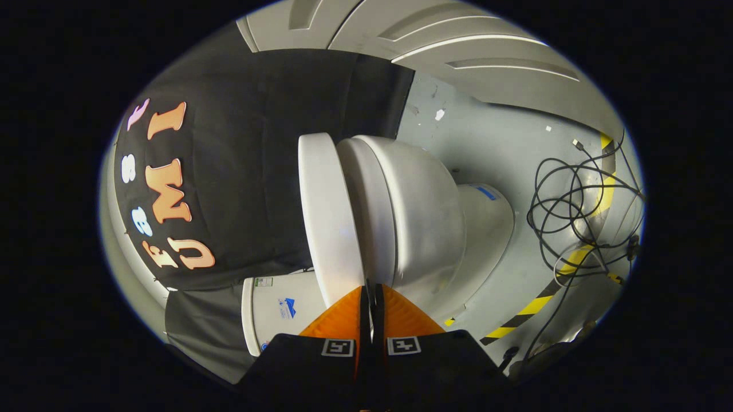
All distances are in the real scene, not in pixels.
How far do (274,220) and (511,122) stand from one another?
1.322 meters

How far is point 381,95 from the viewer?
849 millimetres

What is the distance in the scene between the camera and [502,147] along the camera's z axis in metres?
0.338

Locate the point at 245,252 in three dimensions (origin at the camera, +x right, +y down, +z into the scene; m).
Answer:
(-0.965, 0.381, 1.132)

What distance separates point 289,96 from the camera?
69.0 centimetres

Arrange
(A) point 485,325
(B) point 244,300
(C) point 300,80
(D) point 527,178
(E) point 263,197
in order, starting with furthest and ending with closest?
(E) point 263,197 → (C) point 300,80 → (B) point 244,300 → (A) point 485,325 → (D) point 527,178

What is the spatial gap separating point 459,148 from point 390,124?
2.059 feet

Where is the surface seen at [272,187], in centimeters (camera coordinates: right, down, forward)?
(-58.8, -15.0, 97.7)

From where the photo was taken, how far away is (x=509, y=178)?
1.092ft

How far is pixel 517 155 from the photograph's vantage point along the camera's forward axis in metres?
0.301

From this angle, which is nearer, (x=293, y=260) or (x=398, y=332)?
(x=398, y=332)

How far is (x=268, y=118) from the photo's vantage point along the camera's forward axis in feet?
2.365

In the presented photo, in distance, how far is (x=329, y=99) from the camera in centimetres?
79.7

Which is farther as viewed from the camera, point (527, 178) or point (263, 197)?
point (263, 197)

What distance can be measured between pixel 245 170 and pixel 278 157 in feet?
0.687

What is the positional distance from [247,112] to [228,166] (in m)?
0.351

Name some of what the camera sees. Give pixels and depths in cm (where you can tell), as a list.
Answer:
- grey floor (487, 149): 38.6 cm
- toilet cistern (269, 312): 42.1 cm
- toilet lid (326, 223)

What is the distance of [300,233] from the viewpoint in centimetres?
128.9
